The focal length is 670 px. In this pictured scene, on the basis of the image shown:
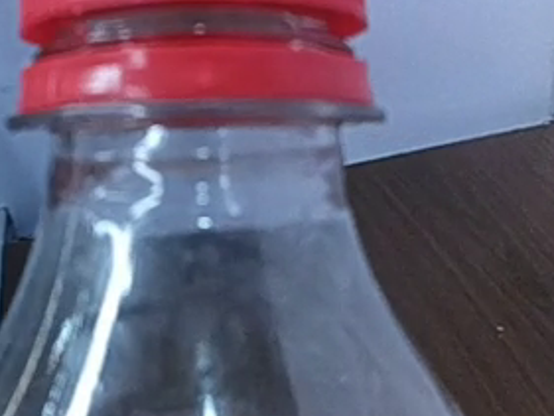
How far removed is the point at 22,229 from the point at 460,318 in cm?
47.9

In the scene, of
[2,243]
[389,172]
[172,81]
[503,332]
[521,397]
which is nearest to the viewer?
[172,81]

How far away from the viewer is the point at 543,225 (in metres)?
0.624

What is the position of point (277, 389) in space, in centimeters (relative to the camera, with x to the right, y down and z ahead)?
(0.0, 1.6, 5.7)

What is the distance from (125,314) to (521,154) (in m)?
0.736

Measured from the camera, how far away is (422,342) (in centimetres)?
51.8

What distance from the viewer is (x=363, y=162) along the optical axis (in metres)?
0.736

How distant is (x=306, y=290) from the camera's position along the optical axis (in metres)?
0.062

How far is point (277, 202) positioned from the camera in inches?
2.44

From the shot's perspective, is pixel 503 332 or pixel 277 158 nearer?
pixel 277 158

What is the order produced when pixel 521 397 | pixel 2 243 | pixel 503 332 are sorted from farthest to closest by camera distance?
1. pixel 2 243
2. pixel 503 332
3. pixel 521 397

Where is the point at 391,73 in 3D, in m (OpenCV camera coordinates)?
(0.131, -0.152, 0.747)

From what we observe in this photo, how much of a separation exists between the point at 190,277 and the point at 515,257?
581 millimetres

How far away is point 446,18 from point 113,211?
73.5cm

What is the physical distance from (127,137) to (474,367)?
1.576 feet

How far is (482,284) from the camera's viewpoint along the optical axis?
0.564 metres

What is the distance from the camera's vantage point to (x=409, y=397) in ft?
0.213

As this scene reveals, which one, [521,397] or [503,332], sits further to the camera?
[503,332]

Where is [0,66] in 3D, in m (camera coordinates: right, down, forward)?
(-0.272, -0.145, 0.619)

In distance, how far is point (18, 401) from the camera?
0.058m

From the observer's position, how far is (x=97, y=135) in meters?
0.059

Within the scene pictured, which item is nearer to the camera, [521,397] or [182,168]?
[182,168]
